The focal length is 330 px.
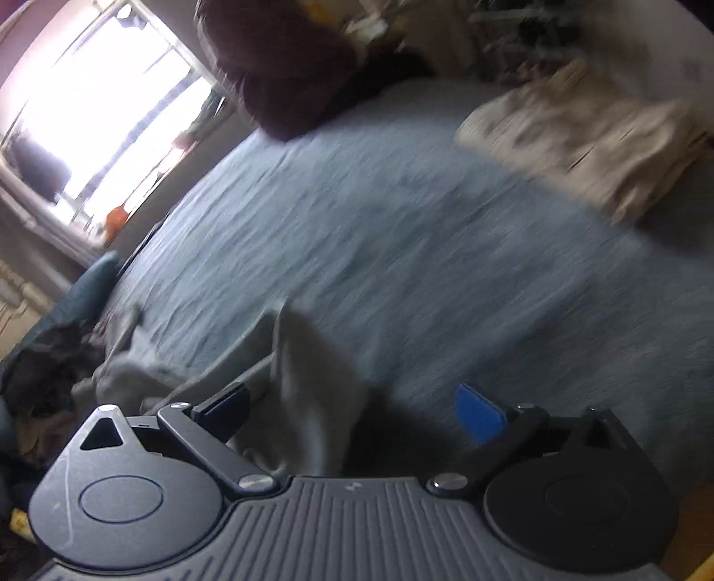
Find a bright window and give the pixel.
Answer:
[89,116]

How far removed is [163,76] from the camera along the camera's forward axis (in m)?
1.910

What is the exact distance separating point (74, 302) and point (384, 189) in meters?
1.515

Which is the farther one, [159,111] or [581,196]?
[159,111]

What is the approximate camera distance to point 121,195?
222.7 centimetres

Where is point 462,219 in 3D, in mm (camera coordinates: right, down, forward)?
(97, -80, 284)

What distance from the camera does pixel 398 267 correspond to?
0.965ft

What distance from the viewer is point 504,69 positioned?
1.070 meters

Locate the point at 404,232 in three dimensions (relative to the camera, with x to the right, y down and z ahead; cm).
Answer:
(4.8, -7.3, 31.8)

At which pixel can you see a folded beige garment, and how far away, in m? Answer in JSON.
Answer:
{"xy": [580, 133], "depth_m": 0.233}

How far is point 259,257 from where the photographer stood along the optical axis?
1.539ft

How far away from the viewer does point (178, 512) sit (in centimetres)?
4.3

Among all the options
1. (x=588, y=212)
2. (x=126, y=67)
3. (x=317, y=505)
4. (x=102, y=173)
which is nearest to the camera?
(x=317, y=505)

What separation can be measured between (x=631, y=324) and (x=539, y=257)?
87 millimetres

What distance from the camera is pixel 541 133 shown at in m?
0.257

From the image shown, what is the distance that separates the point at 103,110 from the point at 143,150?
0.561 metres

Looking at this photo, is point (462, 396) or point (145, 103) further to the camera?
point (145, 103)

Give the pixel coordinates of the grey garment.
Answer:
(303,380)

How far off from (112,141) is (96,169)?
276 mm

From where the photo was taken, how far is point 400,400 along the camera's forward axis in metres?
0.217
